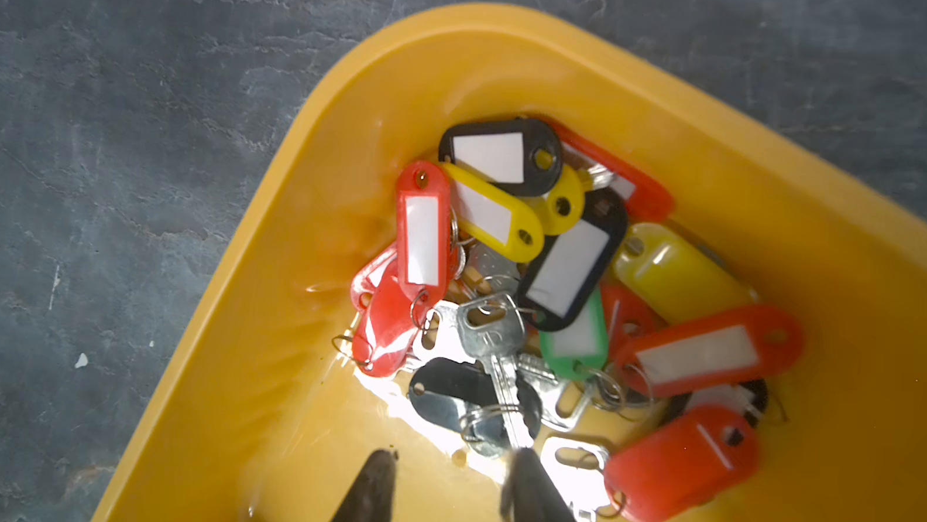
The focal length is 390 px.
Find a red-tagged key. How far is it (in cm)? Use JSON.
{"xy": [739, 345], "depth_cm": 11.1}
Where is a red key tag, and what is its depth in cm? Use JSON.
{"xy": [700, 454], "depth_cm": 12.1}
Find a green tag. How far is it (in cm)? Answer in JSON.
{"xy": [575, 345], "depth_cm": 13.2}
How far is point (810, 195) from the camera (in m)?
0.069
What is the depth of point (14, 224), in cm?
23.8
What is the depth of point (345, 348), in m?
0.166
